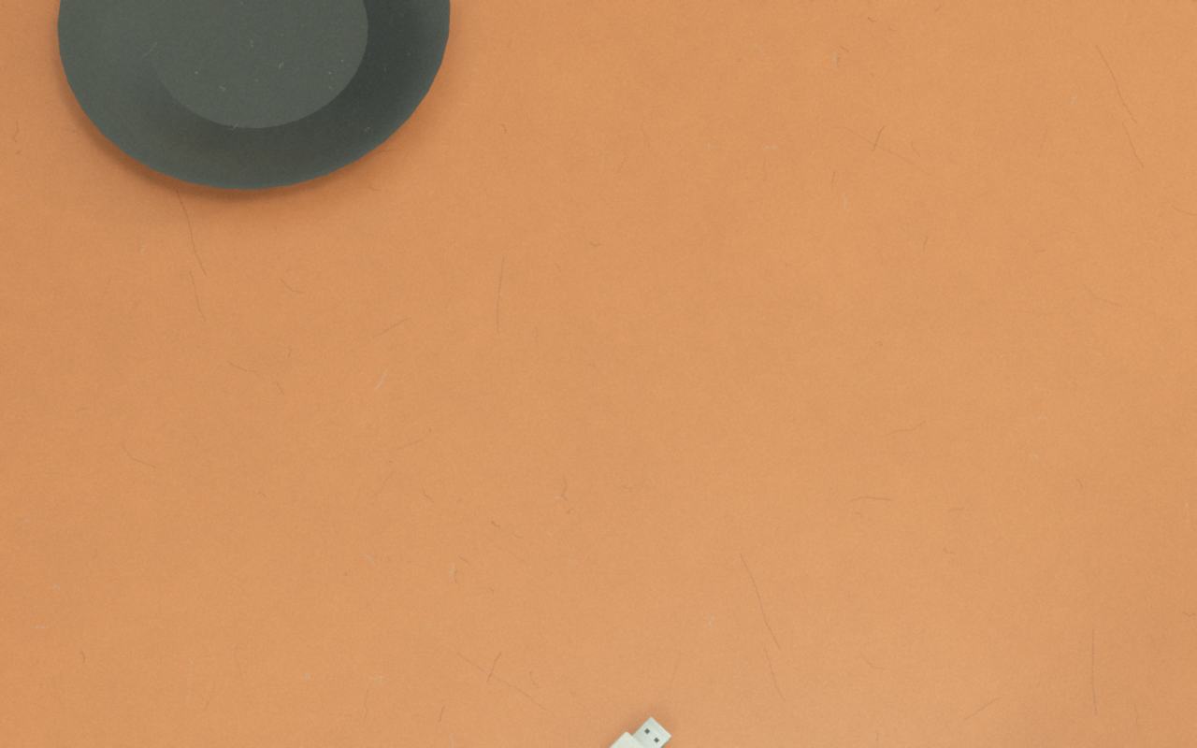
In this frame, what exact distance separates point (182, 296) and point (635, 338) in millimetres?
201

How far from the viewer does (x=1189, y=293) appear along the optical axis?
1089 millimetres

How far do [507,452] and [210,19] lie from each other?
0.26 m

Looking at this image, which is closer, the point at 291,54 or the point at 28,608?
the point at 28,608

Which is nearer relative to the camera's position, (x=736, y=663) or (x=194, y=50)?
(x=736, y=663)

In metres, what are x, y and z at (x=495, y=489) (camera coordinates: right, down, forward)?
(-0.044, 0.050, 1.048)

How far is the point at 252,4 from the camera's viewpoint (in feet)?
3.73

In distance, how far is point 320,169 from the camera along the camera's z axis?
1087 millimetres

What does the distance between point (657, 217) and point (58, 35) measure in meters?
0.28

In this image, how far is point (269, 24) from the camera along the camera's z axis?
1132 millimetres

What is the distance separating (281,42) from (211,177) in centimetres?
8.2

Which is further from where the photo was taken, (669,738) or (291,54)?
(291,54)

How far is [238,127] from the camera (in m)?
1.11

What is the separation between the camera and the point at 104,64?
111.2 centimetres

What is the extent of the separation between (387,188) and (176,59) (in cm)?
11.8

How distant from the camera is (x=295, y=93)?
1.12 metres

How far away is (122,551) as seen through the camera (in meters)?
1.03

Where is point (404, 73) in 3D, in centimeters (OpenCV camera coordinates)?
(-8.8, -13.7, 111.1)

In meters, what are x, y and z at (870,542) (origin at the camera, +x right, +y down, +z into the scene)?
(0.116, 0.072, 1.041)

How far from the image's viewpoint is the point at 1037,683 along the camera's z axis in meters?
1.02

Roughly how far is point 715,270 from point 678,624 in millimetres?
166
